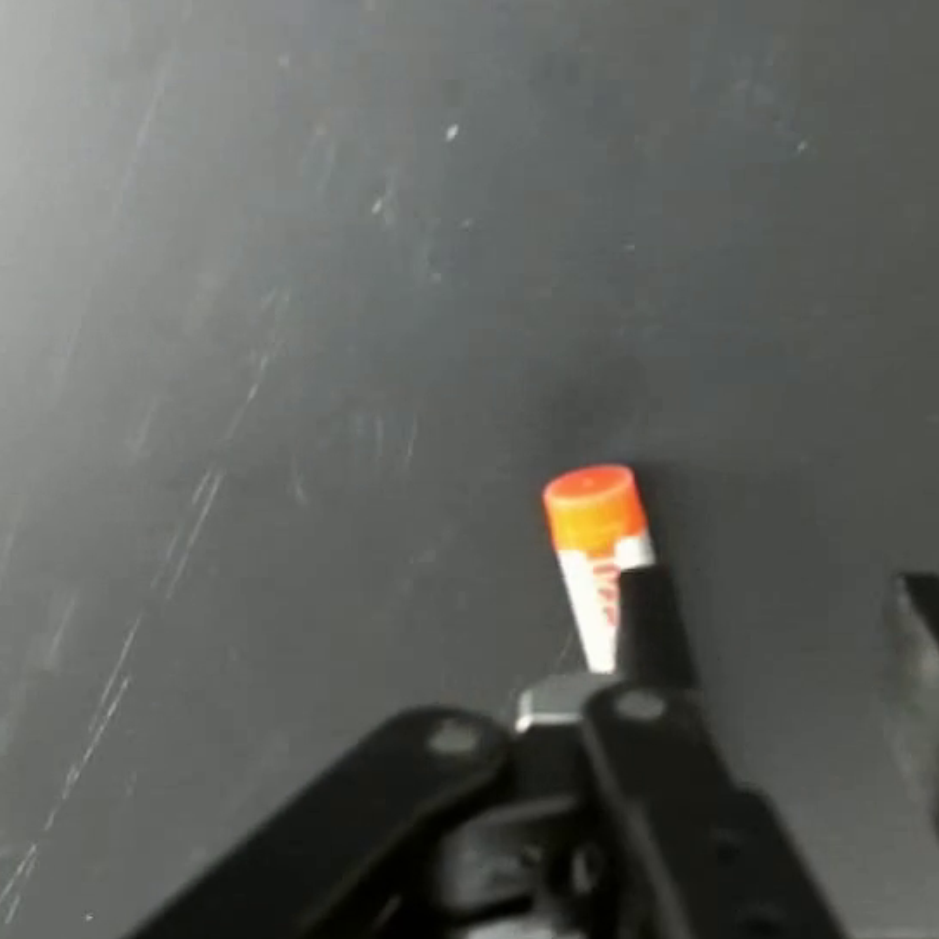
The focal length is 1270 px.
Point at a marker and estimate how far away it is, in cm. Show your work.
Pixel: (595, 535)
Opposite edges: (563, 578), (652, 553)
Size in pixels = sqrt((652 - 563)^2 + (578 - 553)^2) = 92 px
Real size: about 1.7 cm
Depth = focal length * real size / size in pixels = 1270 * 1.7 / 92 = 23.5 cm
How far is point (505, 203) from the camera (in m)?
0.216
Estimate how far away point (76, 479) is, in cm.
24.7
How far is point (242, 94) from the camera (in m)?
0.214
